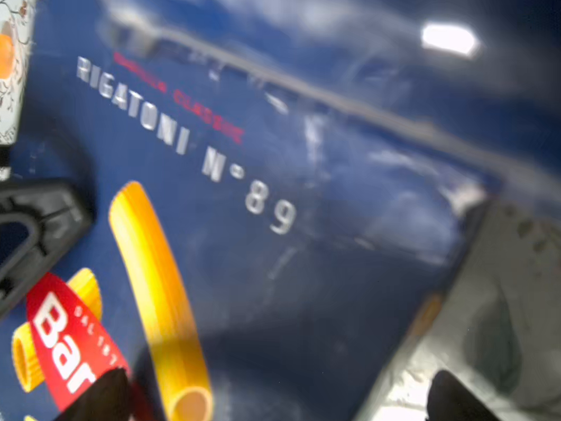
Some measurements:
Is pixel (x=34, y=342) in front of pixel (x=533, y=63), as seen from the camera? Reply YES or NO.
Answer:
NO
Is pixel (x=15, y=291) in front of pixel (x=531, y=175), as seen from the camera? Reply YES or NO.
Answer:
NO
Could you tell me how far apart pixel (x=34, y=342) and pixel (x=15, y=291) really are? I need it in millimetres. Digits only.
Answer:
24
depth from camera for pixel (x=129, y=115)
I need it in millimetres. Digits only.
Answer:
99
